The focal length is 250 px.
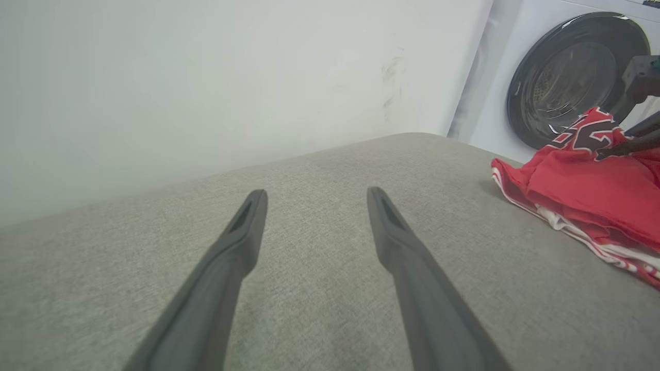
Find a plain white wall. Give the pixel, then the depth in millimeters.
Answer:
[207, 78], 407 millimeters

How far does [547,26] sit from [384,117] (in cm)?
65.1

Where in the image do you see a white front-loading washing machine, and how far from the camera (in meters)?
[484, 103], 0.970 meters

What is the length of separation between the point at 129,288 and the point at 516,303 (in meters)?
0.259

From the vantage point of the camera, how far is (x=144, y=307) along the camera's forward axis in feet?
0.469

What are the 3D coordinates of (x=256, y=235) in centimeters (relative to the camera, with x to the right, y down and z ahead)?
(-2.5, 2.0, 8.7)

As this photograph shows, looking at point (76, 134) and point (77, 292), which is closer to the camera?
point (77, 292)

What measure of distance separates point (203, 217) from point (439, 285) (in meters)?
0.214

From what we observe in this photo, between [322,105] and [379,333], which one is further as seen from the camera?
[322,105]

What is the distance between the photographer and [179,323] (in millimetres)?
56

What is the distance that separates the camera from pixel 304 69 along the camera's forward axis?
0.522 metres

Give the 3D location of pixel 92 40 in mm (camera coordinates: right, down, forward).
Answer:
(-299, -170, 300)

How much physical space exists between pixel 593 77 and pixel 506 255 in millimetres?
1032

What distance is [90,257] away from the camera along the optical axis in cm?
17.2

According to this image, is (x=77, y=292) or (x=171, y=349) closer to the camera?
(x=171, y=349)

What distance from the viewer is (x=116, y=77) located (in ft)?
1.086

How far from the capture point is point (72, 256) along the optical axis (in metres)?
0.172

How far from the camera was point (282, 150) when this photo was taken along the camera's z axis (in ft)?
1.858

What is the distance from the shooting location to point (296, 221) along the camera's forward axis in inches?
9.04
